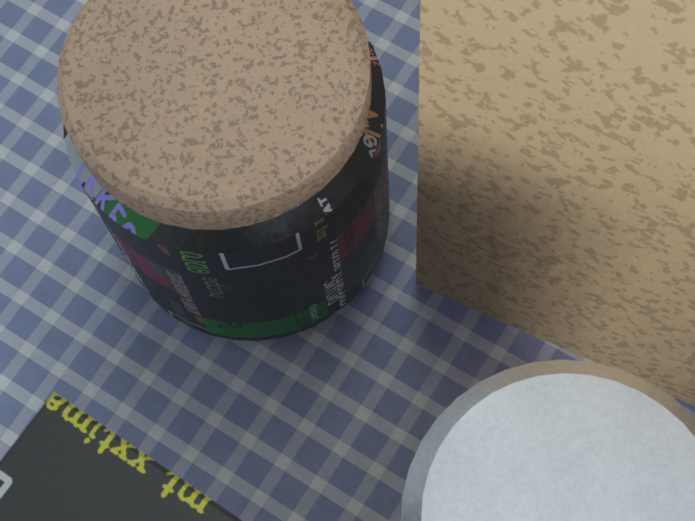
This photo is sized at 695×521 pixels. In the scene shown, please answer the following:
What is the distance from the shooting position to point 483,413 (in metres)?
0.232

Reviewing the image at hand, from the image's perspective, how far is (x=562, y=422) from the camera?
230 millimetres

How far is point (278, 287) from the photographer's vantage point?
0.323 meters

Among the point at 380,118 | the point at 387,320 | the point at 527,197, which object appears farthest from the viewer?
the point at 387,320

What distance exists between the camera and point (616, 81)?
0.722ft

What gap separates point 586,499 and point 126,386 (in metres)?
0.180

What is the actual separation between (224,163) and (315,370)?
102 millimetres

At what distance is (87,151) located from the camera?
0.284m

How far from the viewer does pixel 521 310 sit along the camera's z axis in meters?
0.350

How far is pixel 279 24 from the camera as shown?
0.966 feet

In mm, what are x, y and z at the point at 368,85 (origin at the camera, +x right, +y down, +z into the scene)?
(5, -43, 290)

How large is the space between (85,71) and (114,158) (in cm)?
2.6

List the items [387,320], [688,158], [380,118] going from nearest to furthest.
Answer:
[688,158]
[380,118]
[387,320]

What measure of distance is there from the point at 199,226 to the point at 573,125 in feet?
0.316

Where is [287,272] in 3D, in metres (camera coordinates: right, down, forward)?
(-0.016, 0.003, 0.315)

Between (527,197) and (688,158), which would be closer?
(688,158)

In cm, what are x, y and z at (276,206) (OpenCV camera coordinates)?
(-1.7, -1.3, 28.5)

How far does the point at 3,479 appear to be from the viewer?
0.194 m

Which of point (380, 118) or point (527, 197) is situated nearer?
point (527, 197)

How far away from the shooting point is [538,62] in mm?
227

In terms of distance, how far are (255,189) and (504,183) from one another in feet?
0.193
